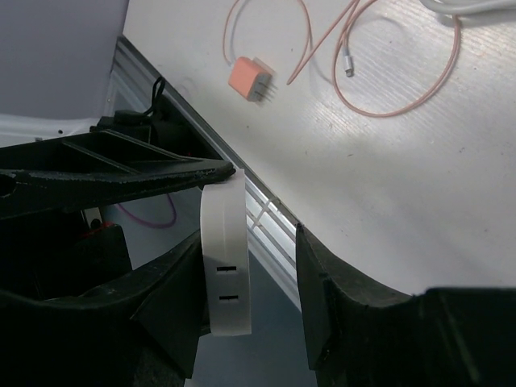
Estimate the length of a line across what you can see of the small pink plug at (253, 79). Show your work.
True size ≈ 5.4 cm
Opposite edges: (230, 72), (269, 84)
Size in the image = √((269 - 230)² + (84 - 72)²) = 41 px
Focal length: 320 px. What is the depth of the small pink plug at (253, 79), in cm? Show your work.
Distance from the camera = focal length × true size / size in the image = 320 × 5.4 / 41 = 42.1 cm
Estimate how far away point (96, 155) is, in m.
0.138
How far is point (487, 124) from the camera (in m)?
0.267
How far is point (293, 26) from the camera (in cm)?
37.8
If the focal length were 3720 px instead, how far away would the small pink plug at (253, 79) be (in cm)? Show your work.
Distance from the camera = focal length × true size / size in the image = 3720 × 5.4 / 41 = 490.0 cm
